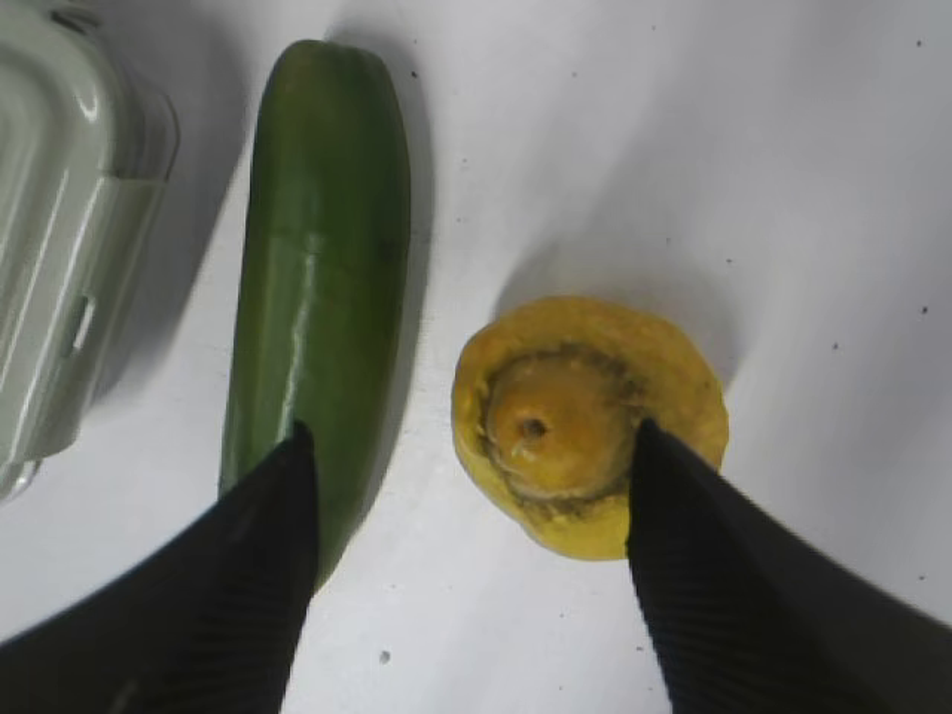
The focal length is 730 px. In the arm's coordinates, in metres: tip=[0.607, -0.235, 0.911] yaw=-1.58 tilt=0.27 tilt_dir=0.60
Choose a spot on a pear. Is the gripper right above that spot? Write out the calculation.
Pear: pixel (588, 421)
Going straight down, the gripper lands at: (489, 433)
Offset right in the image ≈ 0.019 m
Offset up in the image ≈ 0.003 m
Image right, in the arm's axes = (cos(yaw), sin(yaw)) = (cos(-1.58), sin(-1.58)) = (-0.009, -1.000)
Image up, in the arm's axes = (-sin(yaw), cos(yaw)) = (1.000, -0.009)
Move = offset right × image right + offset up × image up = 0.019 × (-0.009, -1.000) + 0.003 × (1.000, -0.009) = (0.003, -0.019) m
Goal = tip + move = (0.607, -0.235) + (0.003, -0.019) = (0.610, -0.254) m
Length of the move = √(0.003² + (-0.019)²) = 0.019 m
Lined up (within 0.02 m)? 0.019 < 0.02, so yes
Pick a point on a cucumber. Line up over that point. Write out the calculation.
Cucumber: pixel (320, 268)
Going straight down, the gripper lands at: (489, 433)
Offset right in the image ≈ -0.051 m
Offset up in the image ≈ 0.026 m
Image right, in the arm's axes = (cos(yaw), sin(yaw)) = (cos(-1.58), sin(-1.58)) = (-0.009, -1.000)
Image up, in the arm's axes = (-sin(yaw), cos(yaw)) = (1.000, -0.009)
Move = offset right × image right + offset up × image up = -0.051 × (-0.009, -1.000) + 0.026 × (1.000, -0.009) = (0.026, 0.051) m
Goal = tip + move = (0.607, -0.235) + (0.026, 0.051) = (0.633, -0.184) m
Length of the move = √(0.026² + 0.051²) = 0.057 m
Lined up before the move (within 0.02 m)? 0.057 ≥ 0.02, so no
